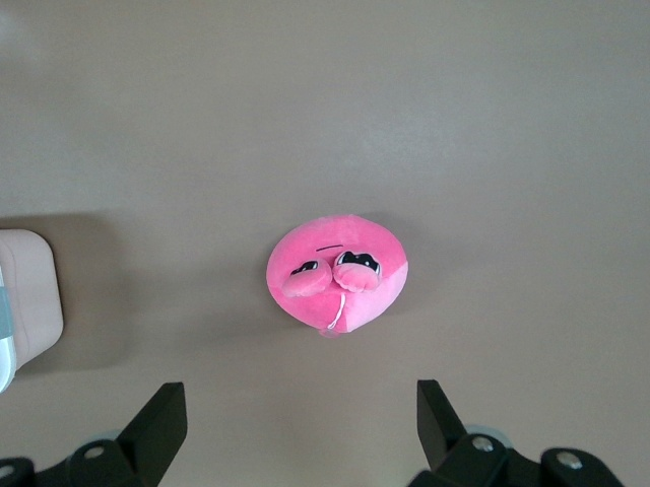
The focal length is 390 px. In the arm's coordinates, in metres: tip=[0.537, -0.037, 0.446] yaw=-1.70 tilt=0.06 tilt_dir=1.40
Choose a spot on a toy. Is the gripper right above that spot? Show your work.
Toy: pixel (337, 269)
Spot straight below the gripper: (329, 271)
Error right in the picture ~ 0.009 m
Error up in the picture ~ 0.001 m
Picture right, in the arm's axes = (cos(yaw), sin(yaw)) = (cos(-1.70), sin(-1.70)) = (-0.129, -0.992)
Picture up, in the arm's axes = (-sin(yaw), cos(yaw)) = (0.992, -0.129)
Move = error right * picture right + error up * picture up = 0.009 * (-0.129, -0.992) + 0.001 * (0.992, -0.129) = (0.000, -0.009) m
Goal = tip + move = (0.537, -0.037) + (0.000, -0.009) = (0.537, -0.046) m
Length of the move = sqrt(0.000**2 + (-0.009)**2) = 0.009 m
Lined up (within 0.02 m)? 0.009 < 0.02, so yes
